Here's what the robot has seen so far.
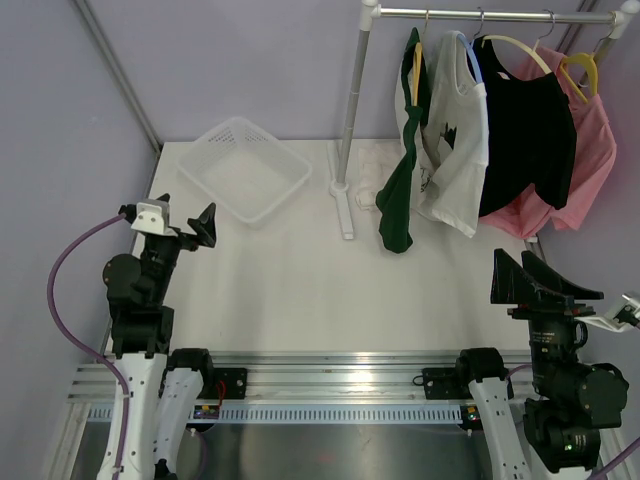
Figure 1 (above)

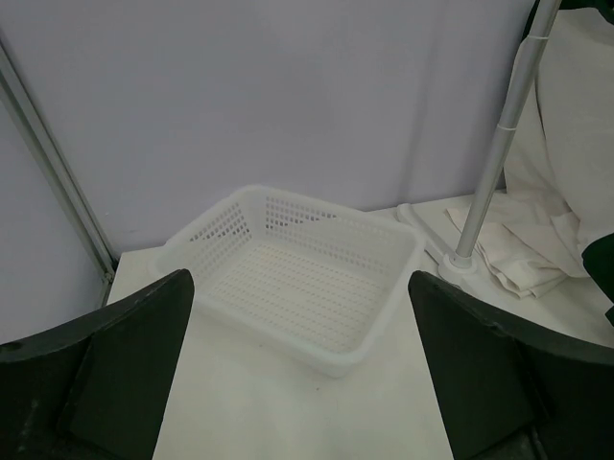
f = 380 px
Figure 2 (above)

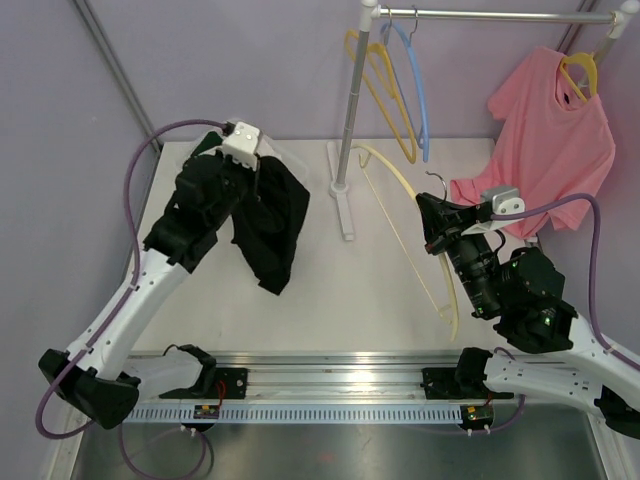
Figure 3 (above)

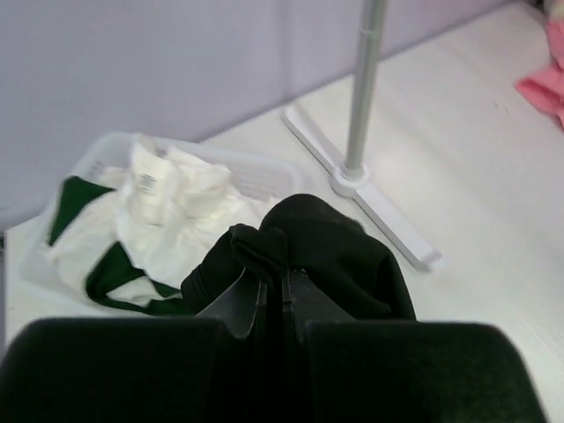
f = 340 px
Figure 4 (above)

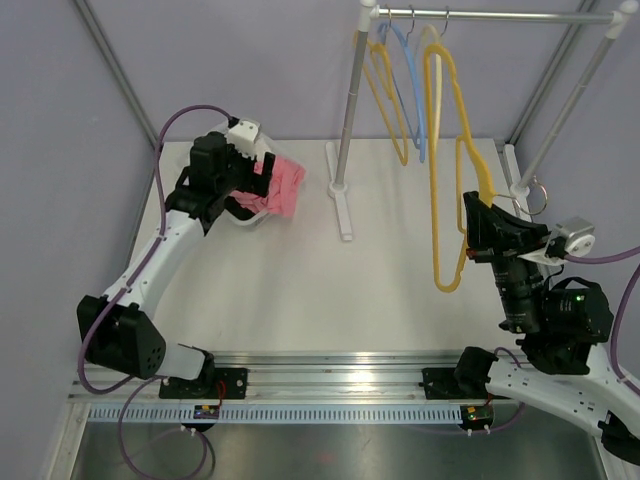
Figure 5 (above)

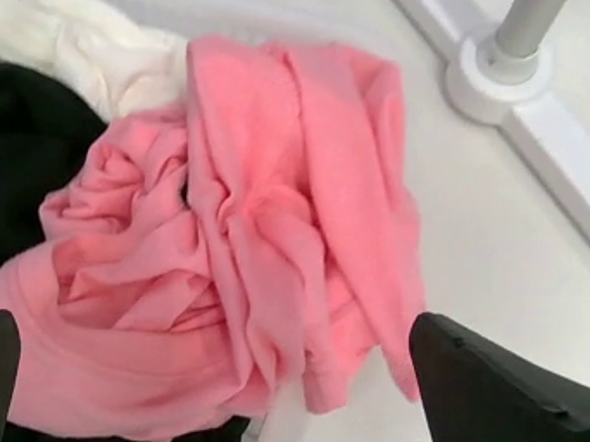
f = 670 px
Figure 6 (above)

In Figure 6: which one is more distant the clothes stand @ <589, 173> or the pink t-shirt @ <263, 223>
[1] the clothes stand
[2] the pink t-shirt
[1]
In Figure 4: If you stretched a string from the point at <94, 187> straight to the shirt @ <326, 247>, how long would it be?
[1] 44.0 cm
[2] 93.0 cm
[1]
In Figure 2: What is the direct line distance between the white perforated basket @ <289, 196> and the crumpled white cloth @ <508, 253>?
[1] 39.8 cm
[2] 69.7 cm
[1]
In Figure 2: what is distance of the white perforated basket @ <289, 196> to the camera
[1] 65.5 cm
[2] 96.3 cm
[1]
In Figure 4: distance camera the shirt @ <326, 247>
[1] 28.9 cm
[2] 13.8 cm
[2]
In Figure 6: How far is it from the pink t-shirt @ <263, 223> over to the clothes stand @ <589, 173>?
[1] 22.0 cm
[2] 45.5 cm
[1]
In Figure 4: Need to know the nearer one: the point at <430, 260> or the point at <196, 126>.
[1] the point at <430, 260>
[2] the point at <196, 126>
[1]
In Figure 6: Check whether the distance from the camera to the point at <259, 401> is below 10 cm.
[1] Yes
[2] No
[2]
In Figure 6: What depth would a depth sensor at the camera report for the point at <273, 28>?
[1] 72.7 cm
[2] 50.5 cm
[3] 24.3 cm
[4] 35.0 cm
[4]
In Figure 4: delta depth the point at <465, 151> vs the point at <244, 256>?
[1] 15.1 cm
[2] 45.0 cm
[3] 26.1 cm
[2]
